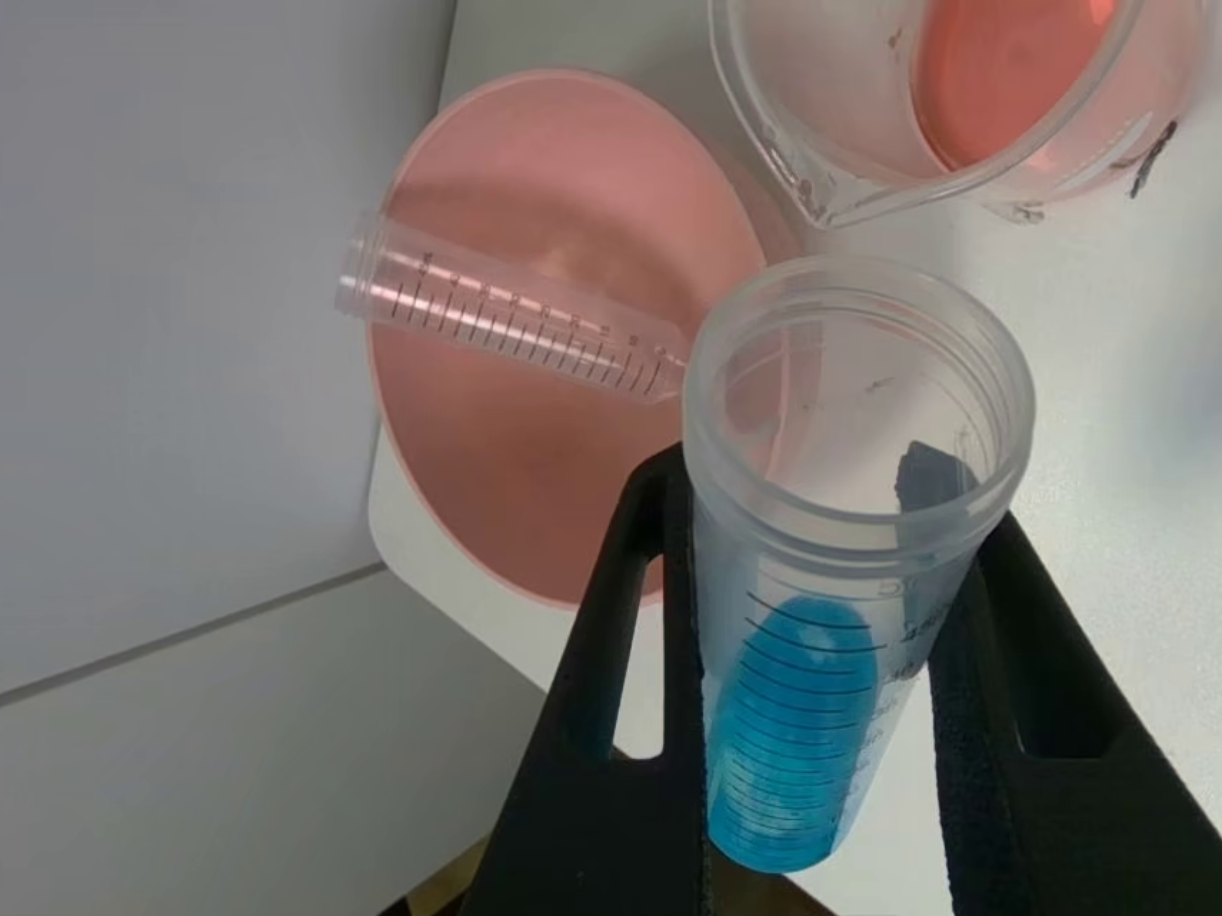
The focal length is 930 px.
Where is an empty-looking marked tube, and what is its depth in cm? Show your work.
Pixel: (508, 323)
Endpoints: (500, 354), (530, 271)
Apparent size = √((530 − 500)² + (354 − 271)²) = 88 px
Actual size ≈ 2.6 cm
Depth = focal length × actual size ÷ apparent size = 930 × 2.6 ÷ 88 = 27.5 cm
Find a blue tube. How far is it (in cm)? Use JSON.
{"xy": [821, 602], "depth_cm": 9.7}
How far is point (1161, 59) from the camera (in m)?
0.231
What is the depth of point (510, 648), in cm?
41.0
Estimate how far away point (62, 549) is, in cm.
31.5
